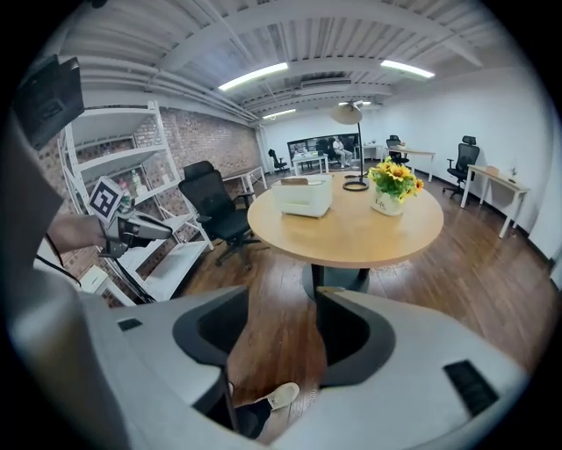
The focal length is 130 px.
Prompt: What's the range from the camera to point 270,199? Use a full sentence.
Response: The range from the camera to point 270,199 is 722 mm.

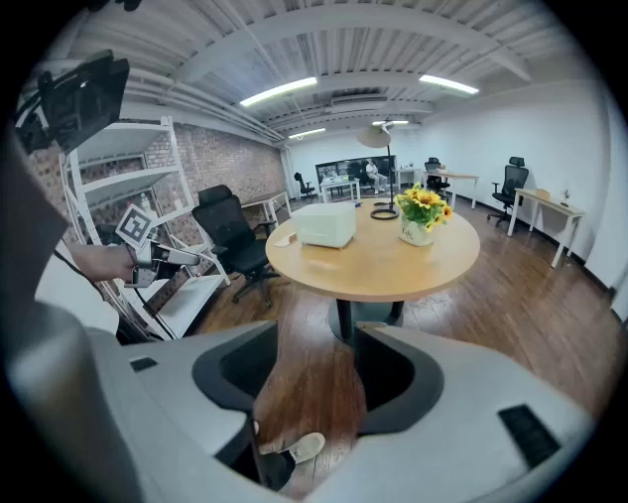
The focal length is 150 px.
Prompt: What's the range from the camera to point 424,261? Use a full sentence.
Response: The range from the camera to point 424,261 is 350 mm.

